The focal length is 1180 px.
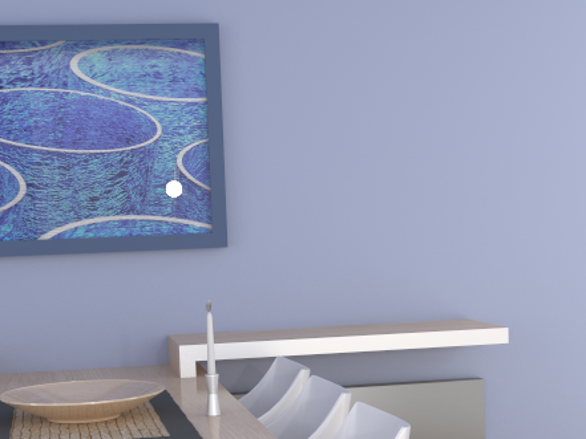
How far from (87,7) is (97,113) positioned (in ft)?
1.42

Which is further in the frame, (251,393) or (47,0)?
(47,0)

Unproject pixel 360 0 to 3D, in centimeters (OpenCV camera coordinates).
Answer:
(28, -90, 500)

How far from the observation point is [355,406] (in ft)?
10.5

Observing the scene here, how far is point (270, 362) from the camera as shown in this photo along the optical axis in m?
4.92

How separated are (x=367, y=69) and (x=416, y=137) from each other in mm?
351

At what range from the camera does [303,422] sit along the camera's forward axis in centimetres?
375

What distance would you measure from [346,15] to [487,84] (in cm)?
67

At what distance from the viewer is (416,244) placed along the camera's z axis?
5.04 m

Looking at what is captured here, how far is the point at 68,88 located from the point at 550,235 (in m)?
2.14

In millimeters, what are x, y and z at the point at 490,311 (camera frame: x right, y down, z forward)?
(855, 398, 5105)

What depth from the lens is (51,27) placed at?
4.68m

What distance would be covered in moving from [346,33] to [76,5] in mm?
1109

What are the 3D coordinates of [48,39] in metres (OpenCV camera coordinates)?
(-0.96, -0.71, 4.68)

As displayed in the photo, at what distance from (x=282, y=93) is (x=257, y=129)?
18 centimetres

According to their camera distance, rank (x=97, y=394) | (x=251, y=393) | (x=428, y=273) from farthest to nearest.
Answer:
(x=428, y=273), (x=251, y=393), (x=97, y=394)

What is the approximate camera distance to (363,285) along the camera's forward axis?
16.4ft

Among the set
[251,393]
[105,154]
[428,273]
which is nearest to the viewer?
[251,393]

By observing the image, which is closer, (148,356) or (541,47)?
(148,356)

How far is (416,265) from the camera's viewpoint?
5043 mm

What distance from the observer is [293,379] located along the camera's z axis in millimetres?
4245

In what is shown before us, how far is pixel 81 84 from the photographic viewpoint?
4.71 metres

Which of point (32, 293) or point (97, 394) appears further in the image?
point (32, 293)
